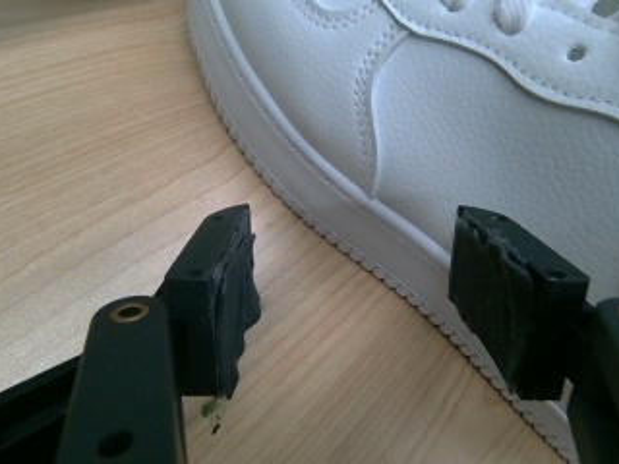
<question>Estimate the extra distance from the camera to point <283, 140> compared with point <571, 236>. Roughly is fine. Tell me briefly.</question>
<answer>I'd say 0.04 meters.</answer>
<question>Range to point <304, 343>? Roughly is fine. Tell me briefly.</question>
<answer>Depth: 0.13 meters.</answer>
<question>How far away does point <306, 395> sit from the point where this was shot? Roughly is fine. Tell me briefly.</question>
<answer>The camera is 0.13 meters from point <306, 395>.</answer>
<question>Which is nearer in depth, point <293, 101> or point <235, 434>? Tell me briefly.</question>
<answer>Point <235, 434> is in front.</answer>
